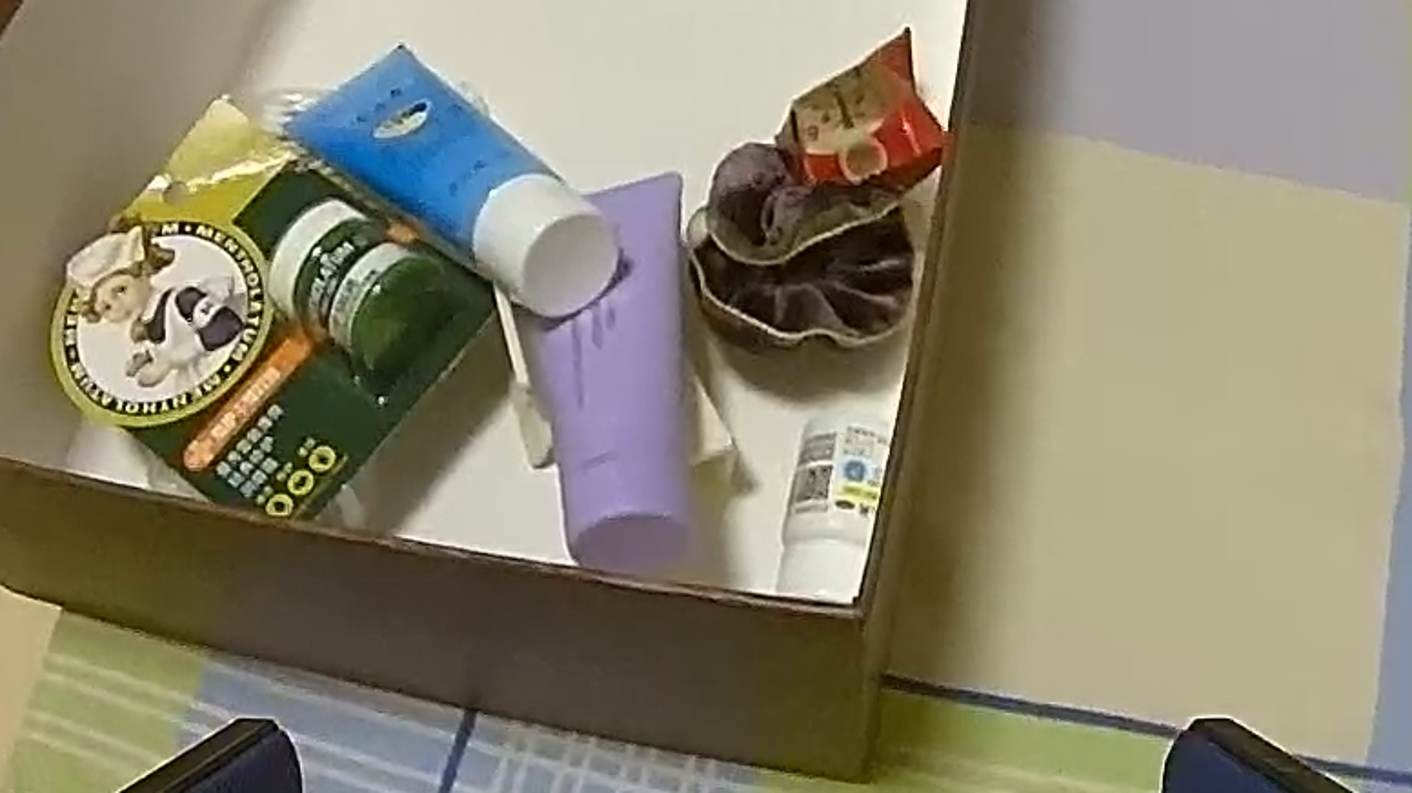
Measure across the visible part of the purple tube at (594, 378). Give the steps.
True size ≈ 3.6 cm
Endpoints: (533, 381), (685, 374)
Size in pixels = √((685 − 533)² + (381 − 374)²) = 152 px
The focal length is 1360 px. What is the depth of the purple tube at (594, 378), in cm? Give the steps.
Distance from the camera = focal length × true size ÷ size in pixels = 1360 × 3.6 ÷ 152 = 32.2 cm
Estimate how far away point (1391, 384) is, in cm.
34.0
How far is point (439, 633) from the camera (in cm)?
26.3
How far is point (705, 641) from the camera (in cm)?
22.8
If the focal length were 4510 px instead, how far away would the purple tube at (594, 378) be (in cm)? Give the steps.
Distance from the camera = focal length × true size ÷ size in pixels = 4510 × 3.6 ÷ 152 = 106.8 cm
